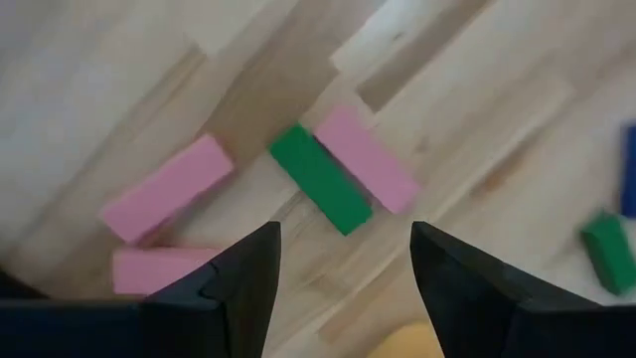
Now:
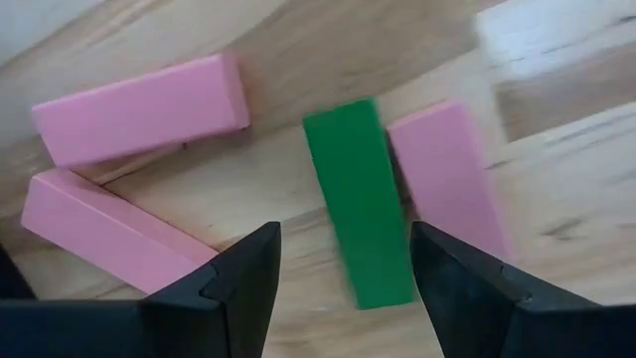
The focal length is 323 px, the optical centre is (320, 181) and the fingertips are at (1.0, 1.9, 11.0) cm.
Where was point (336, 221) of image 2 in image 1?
[310, 194]
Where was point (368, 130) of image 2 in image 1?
[304, 140]
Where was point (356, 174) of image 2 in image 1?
[309, 164]
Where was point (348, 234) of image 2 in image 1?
[318, 197]
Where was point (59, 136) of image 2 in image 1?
[123, 223]
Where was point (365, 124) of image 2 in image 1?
[301, 138]
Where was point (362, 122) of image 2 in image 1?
[299, 137]
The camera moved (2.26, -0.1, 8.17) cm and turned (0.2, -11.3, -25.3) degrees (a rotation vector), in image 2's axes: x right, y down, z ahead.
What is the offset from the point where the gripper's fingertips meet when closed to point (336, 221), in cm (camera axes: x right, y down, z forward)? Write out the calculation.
Match in image 1: (310, 194)
Lens distortion: small
With the camera's turn undone = (310, 194) rotated by (-0.2, 11.3, 25.3) degrees = (367, 204)
Shift in x = 367 - 336 = 31 px
Pixels from centre = 367 - 320 = 47 px
Depth = (focal length × move right - pixels from centre × move ahead) / shift = (323 × 2.26 - 47 × 8.17) / 31 = (729.98 - 383.99) / 31 = 345.99 / 31 = 11.2 cm
Right of the camera = (x - centre x) × depth / focal length = (336 - 320) × 11.2 / 323 = 0.6 cm
Down from the camera = (y - centre y) × depth / focal length = (221 - 181) × 11.2 / 323 = 1.4 cm
Offset = (right, down, depth) - fingertips = (0.6, 1.4, 11.2) - (1.0, 1.9, 11.0) = (-0.4, -0.5, 0.2) cm
Between the fingers? yes
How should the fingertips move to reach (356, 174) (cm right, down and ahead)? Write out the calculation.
Match in image 1: (309, 164)
Lens distortion: small, but there's too little parallax to triangulate reliably
Estimated depth ≈ 11.1 cm
Right of the camera = (x - centre x) × depth / focal length = (356 - 320) × 11.1 / 323 = 1.2 cm
Down from the camera = (y - centre y) × depth / focal length = (174 - 181) × 11.1 / 323 = -0.2 cm
Offset = (right, down, depth) - fingertips = (1.2, -0.2, 11.1) - (1.0, 1.9, 11.0) = (0.2, -2.1, 0.1) cm
Between the fingers? no
